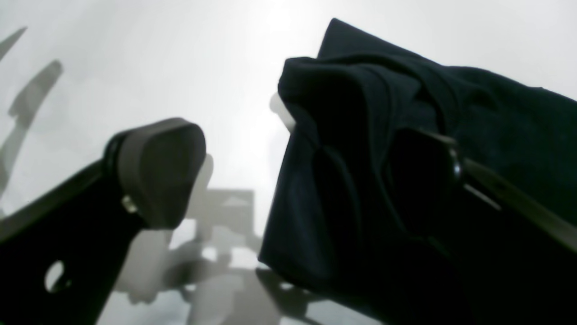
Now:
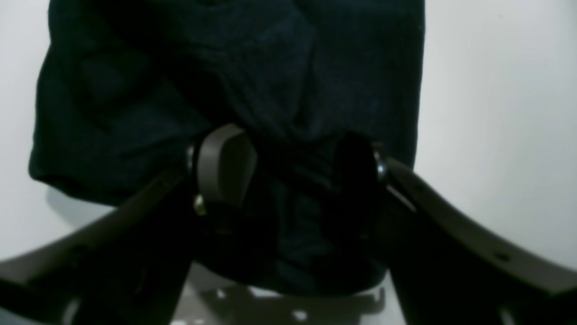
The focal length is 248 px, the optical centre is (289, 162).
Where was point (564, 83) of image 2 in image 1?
out of view
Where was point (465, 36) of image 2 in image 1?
out of view
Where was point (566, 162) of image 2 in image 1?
out of view
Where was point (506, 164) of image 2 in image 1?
out of view
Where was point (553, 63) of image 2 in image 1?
out of view
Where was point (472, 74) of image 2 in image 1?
out of view
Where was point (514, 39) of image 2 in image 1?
out of view
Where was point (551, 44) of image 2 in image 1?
out of view
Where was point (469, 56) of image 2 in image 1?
out of view
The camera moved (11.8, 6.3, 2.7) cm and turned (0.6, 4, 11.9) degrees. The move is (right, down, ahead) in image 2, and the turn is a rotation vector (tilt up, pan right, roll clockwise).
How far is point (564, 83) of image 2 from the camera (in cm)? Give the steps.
Match in image 1: out of view, so can't triangulate
Depth ≈ 22.1 cm
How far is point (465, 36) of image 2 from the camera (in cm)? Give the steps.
Match in image 1: out of view, so can't triangulate
Depth ≈ 20.2 cm
